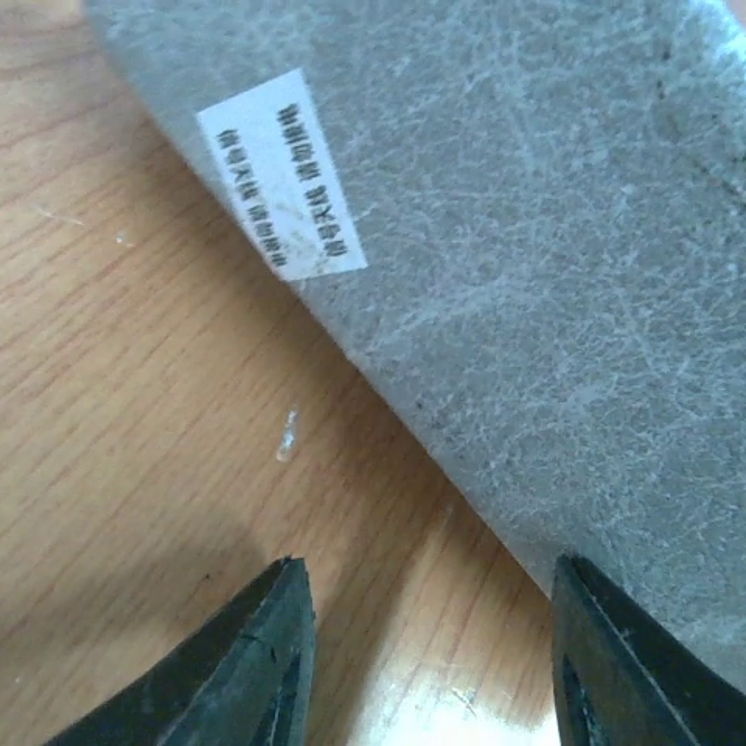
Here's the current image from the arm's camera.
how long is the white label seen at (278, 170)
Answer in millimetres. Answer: 27 millimetres
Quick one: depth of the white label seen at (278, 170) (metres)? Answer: 0.08 metres
